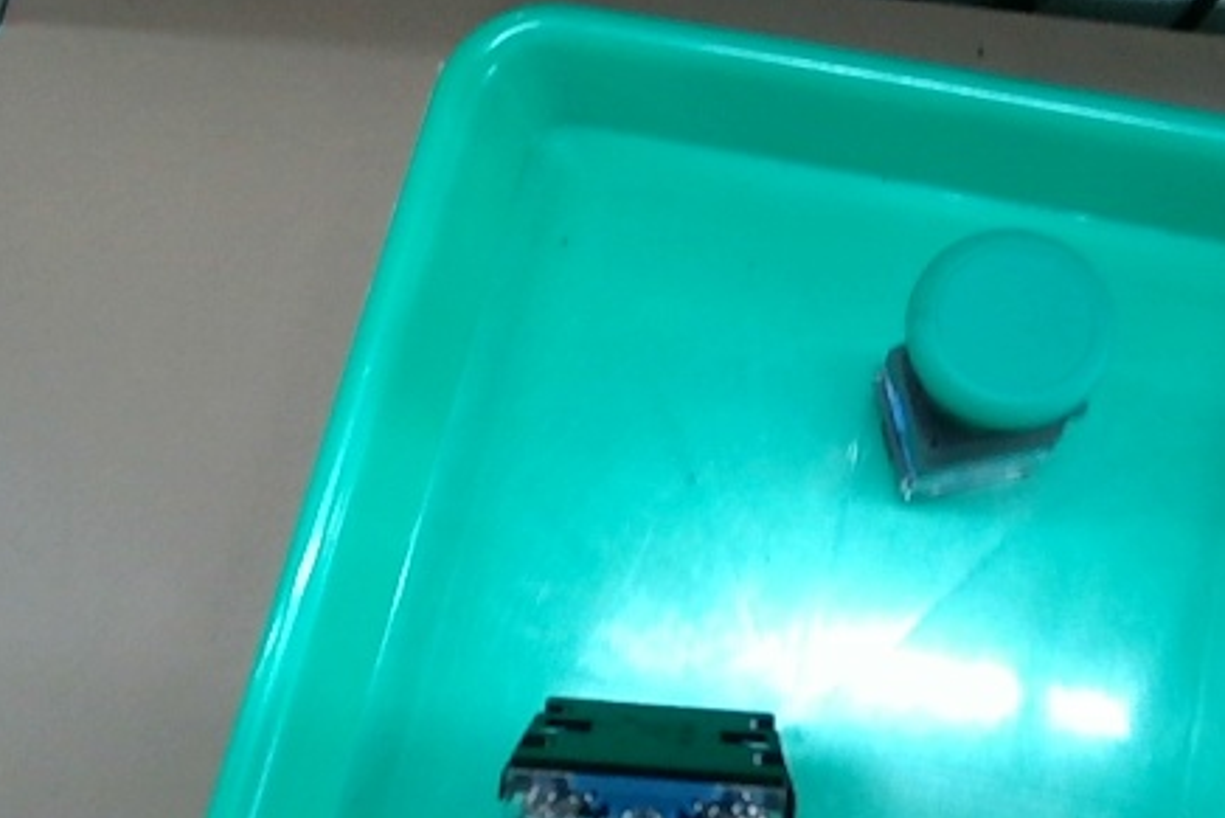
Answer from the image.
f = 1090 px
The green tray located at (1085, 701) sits 26.1 cm from the camera.
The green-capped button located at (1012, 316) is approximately 3.7 cm in width.
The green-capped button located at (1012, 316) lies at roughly 20.6 cm from the camera.
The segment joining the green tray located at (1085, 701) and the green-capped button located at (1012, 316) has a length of 10.5 cm.
